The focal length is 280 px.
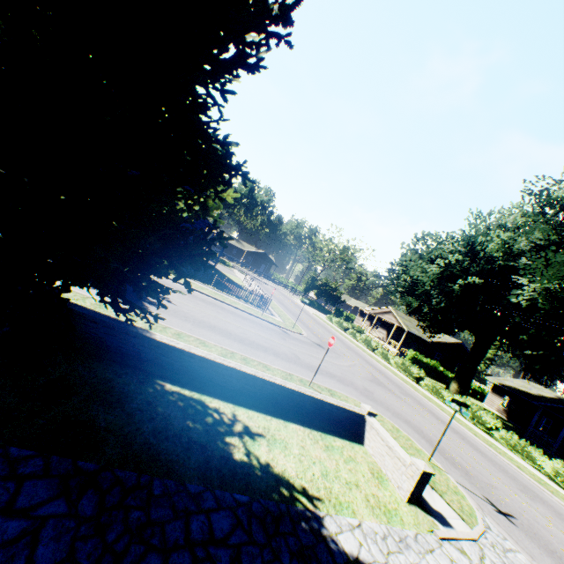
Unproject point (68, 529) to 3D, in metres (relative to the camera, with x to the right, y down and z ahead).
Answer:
(-2.50, 2.89, 3.30)

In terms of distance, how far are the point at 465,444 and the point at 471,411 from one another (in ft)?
25.8

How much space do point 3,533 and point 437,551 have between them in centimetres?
763

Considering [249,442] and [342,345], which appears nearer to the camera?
[249,442]

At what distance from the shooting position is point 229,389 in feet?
26.7

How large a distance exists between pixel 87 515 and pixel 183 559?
1.32 meters

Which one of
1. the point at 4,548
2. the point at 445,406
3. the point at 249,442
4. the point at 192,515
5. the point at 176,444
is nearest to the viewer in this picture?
the point at 4,548

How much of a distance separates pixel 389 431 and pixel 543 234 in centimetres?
2378

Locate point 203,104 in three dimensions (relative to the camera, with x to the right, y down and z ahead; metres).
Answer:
(-1.21, -2.73, 4.34)

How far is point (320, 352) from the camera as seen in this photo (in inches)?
776

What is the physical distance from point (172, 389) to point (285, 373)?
5706 millimetres

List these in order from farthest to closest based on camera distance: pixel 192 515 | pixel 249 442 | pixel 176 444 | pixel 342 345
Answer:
1. pixel 342 345
2. pixel 249 442
3. pixel 176 444
4. pixel 192 515

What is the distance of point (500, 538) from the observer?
25.3 feet

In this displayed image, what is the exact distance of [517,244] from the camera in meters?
25.4

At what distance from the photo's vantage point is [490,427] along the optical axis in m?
20.3

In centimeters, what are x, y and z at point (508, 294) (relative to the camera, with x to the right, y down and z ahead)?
(1953, 110, 2427)

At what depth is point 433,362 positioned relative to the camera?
131 ft

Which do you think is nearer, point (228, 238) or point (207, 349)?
point (228, 238)

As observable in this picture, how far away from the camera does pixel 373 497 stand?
6.74 metres

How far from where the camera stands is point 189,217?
21.5 feet

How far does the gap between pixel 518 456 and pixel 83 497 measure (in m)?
24.4

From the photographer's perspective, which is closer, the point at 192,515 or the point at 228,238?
the point at 192,515

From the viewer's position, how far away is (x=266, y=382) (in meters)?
8.41
